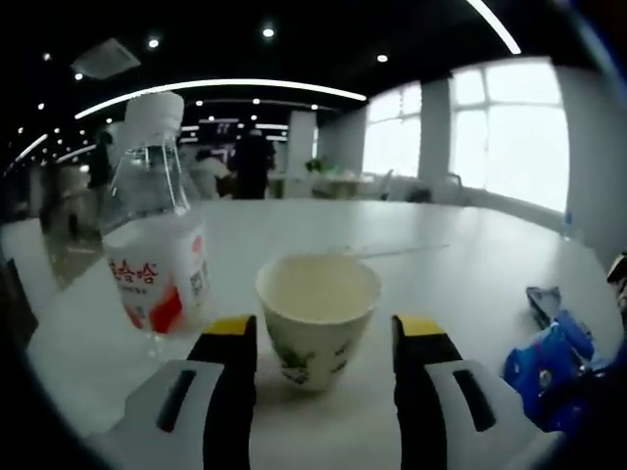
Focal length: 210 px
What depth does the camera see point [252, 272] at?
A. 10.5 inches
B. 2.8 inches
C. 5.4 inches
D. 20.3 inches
A
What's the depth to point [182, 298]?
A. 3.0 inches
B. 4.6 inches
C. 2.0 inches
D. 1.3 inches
A
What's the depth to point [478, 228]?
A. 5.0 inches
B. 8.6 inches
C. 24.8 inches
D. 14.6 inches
C
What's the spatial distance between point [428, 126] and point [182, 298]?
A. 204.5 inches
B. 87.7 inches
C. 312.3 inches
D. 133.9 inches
D
